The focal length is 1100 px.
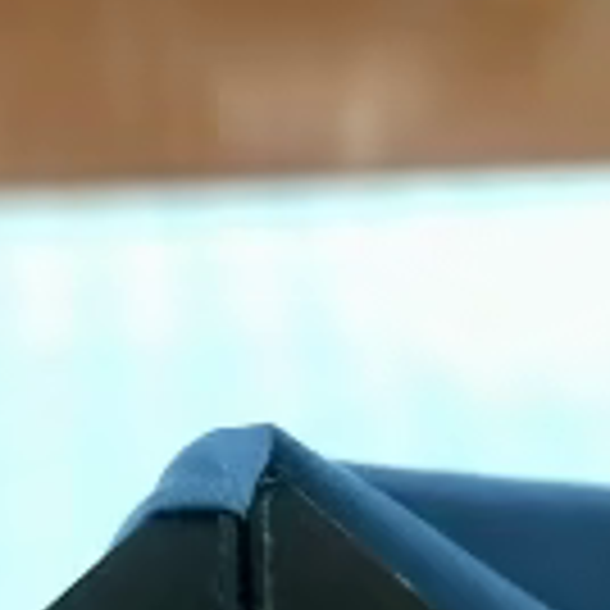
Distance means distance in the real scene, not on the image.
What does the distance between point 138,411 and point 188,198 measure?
0.189 metres

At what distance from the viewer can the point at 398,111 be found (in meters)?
0.898

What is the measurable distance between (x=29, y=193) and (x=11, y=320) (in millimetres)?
114

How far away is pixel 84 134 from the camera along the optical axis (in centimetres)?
83.9

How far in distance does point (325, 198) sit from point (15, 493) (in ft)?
1.081

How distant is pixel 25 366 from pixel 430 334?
28.0 cm

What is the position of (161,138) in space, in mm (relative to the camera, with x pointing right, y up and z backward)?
(-111, 129, -848)

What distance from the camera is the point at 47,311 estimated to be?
0.739 m

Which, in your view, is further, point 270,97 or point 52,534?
point 270,97

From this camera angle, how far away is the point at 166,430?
0.700 meters

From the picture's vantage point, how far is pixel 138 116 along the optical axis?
0.873 meters

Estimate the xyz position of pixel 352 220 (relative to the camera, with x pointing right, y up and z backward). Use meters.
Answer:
(0.036, 0.063, -0.829)

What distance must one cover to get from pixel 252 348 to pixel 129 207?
0.488 ft

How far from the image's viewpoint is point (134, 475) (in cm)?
67.7

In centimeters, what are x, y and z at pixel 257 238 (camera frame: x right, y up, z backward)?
(-3.5, 4.9, -80.7)

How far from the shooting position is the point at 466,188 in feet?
2.839

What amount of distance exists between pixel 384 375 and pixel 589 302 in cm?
17.4

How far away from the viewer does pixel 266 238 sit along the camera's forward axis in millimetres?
808

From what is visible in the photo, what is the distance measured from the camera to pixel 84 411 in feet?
2.288
